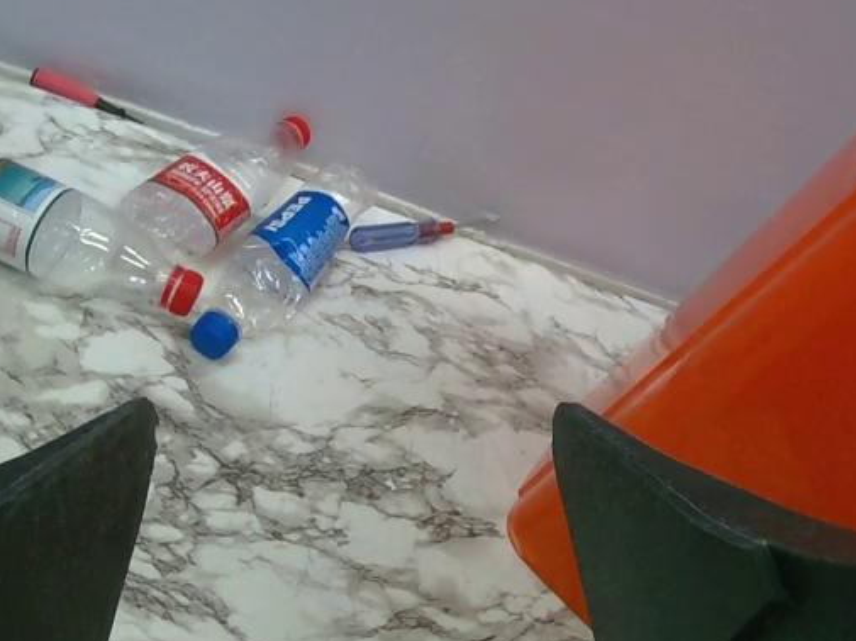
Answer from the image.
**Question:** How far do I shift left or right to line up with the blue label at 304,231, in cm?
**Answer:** left by 6 cm

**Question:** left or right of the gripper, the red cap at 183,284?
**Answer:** left

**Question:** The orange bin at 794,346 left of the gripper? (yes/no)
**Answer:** no

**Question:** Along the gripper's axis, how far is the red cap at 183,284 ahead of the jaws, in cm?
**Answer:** roughly 23 cm

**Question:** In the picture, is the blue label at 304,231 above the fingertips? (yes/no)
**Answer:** yes

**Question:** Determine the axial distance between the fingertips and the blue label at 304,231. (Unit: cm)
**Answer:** roughly 32 cm

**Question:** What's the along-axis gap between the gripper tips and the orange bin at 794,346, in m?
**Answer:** roughly 0.11 m

